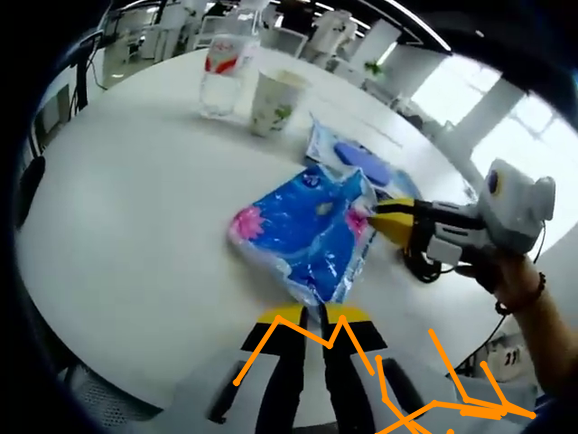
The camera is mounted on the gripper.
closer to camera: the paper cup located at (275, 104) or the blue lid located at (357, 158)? the paper cup
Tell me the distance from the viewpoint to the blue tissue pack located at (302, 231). approximately 0.161 meters
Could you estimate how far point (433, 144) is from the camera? approximately 1.166 meters
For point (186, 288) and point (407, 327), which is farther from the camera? point (407, 327)
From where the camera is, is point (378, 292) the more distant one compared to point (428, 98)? nope
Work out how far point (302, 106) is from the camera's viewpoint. approximately 0.335 meters
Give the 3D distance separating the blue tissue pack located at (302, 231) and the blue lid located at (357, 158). approximately 0.172 meters
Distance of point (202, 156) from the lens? approximately 0.166 meters
